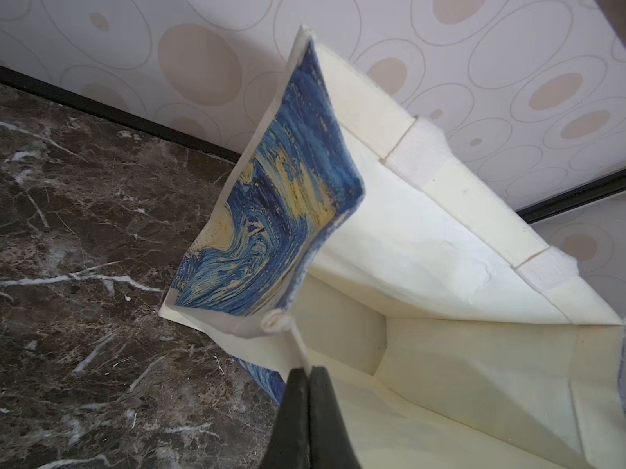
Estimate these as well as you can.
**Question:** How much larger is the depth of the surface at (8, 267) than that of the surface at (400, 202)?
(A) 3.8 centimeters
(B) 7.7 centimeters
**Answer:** (B) 7.7 centimeters

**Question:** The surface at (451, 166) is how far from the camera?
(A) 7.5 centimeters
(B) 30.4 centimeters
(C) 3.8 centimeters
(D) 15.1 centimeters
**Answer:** (D) 15.1 centimeters

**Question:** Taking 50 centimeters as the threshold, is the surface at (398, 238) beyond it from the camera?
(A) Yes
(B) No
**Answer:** (B) No

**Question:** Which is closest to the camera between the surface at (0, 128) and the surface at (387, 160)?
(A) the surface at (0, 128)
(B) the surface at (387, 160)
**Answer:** (B) the surface at (387, 160)

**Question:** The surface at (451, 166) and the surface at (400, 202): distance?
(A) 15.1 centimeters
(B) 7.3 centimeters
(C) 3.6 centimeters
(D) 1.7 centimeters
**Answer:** (C) 3.6 centimeters

